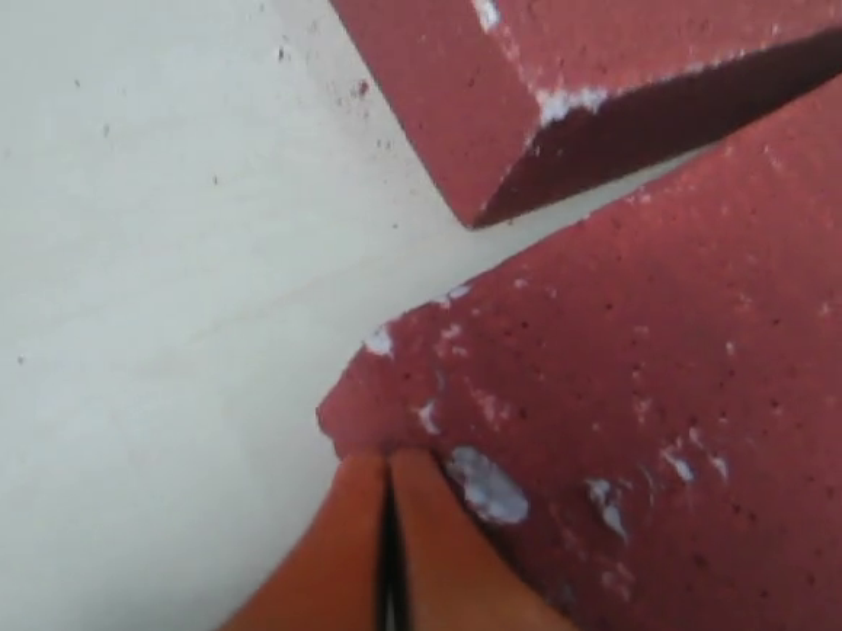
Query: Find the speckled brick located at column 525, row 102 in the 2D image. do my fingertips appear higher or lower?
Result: In the 2D image, the fingertips appear lower than the speckled brick located at column 525, row 102.
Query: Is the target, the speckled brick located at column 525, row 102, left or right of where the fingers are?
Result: Confirmed: right.
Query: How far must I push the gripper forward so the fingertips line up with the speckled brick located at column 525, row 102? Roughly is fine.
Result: Still 7 cm.
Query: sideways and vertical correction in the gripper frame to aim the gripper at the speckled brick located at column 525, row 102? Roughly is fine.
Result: Go 3 cm to the right and 6 cm up.
